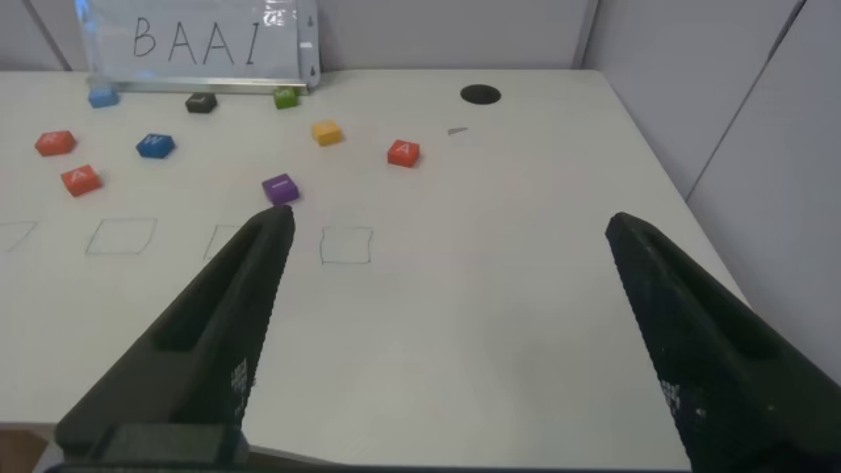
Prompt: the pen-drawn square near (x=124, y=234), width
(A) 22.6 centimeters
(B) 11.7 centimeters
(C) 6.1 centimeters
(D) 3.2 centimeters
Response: (C) 6.1 centimeters

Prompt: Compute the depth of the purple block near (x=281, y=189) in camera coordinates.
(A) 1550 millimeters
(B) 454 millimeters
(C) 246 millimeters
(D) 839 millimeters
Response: (B) 454 millimeters

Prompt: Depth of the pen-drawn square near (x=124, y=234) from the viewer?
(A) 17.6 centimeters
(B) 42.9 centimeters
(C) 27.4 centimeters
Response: (B) 42.9 centimeters

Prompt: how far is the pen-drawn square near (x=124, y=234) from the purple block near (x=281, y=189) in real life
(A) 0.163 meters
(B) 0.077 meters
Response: (A) 0.163 meters

